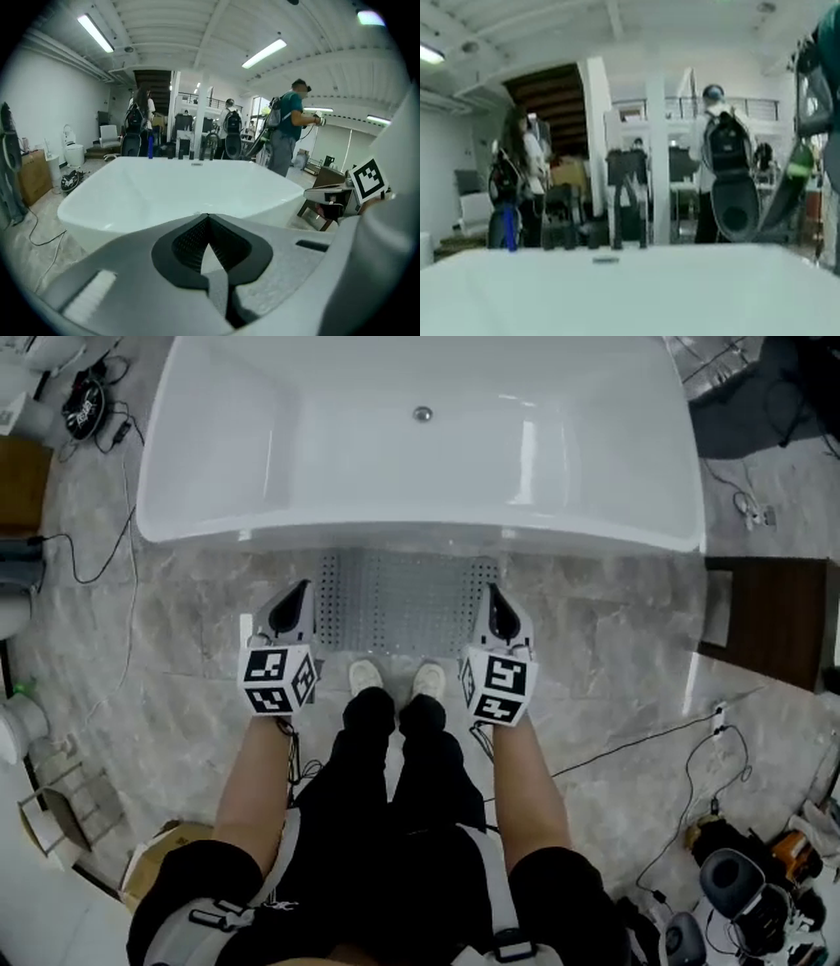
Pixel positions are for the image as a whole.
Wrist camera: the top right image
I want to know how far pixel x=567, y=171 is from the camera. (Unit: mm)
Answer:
3133
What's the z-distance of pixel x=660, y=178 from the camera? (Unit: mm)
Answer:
3056
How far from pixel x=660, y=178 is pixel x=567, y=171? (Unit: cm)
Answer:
123.5
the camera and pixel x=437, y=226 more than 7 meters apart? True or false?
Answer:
False.
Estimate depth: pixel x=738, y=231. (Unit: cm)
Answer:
145.4
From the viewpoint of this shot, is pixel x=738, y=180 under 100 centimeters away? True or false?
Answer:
False.
